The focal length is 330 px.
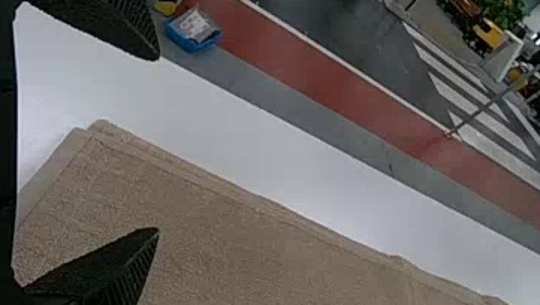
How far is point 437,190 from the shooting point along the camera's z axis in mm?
2465

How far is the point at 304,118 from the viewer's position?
2089 millimetres

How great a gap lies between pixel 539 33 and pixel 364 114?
8.051 meters

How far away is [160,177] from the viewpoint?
335 mm

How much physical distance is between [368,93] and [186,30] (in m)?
1.767

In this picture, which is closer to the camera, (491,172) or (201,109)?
(201,109)

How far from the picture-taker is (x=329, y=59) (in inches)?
116.02

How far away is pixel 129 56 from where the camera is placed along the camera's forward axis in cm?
42.2

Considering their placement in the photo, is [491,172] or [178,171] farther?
[491,172]

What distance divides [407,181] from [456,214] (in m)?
1.810

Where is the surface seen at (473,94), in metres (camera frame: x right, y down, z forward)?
(3.416, -0.968, 5.193)

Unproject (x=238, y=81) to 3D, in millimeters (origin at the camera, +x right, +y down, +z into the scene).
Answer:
(-187, -431, 1966)

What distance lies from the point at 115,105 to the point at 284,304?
0.276 metres

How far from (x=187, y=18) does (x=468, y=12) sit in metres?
8.491

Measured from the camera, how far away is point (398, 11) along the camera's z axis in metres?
6.113

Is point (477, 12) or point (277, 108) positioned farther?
point (477, 12)

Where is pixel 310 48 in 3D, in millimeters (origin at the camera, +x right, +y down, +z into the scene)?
(364, -932, 2859)

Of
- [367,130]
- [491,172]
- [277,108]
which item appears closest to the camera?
[277,108]

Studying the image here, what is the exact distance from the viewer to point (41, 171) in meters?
0.279

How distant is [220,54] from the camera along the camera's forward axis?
204.6cm

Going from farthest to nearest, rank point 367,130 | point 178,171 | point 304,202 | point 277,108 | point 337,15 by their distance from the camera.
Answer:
1. point 337,15
2. point 367,130
3. point 277,108
4. point 304,202
5. point 178,171

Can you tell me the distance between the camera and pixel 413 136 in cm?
286.6

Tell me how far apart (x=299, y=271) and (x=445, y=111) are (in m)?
4.105
